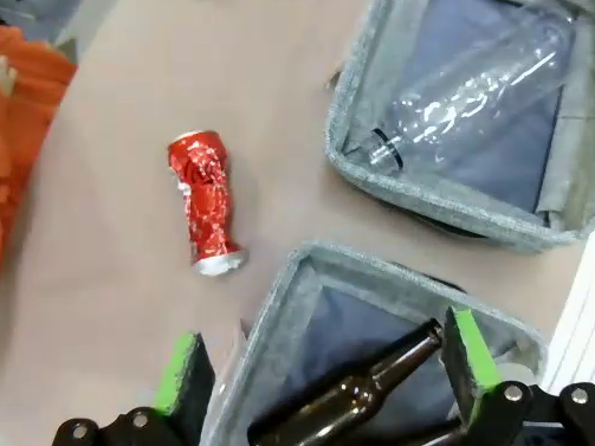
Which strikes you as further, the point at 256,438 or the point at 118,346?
the point at 118,346

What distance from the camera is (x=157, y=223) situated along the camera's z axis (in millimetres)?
422

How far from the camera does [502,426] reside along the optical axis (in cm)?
8.1

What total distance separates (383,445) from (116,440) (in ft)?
1.05

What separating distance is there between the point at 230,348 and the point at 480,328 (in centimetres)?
23.4

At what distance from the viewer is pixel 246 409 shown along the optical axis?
15.06 inches

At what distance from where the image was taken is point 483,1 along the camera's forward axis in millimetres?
393

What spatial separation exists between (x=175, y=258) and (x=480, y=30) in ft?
1.29

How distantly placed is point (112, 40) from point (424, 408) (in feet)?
1.73

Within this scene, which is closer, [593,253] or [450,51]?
[450,51]

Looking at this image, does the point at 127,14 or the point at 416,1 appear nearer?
the point at 416,1

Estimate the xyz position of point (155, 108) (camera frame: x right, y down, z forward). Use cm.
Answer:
(-15.4, -12.3, 43.6)

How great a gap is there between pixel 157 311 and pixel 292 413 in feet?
0.56

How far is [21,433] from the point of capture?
0.42 m

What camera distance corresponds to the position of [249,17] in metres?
0.43

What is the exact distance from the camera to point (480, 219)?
290mm

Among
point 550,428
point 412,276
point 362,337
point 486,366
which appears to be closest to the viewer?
point 550,428

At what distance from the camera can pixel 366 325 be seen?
380 mm

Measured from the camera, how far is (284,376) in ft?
1.26

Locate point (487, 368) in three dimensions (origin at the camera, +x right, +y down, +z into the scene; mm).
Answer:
(53, 41, 107)

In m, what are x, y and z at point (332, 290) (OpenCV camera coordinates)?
(0.032, 0.061, 0.387)

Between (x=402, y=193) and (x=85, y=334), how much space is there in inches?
14.16

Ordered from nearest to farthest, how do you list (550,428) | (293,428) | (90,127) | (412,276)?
1. (550,428)
2. (412,276)
3. (293,428)
4. (90,127)
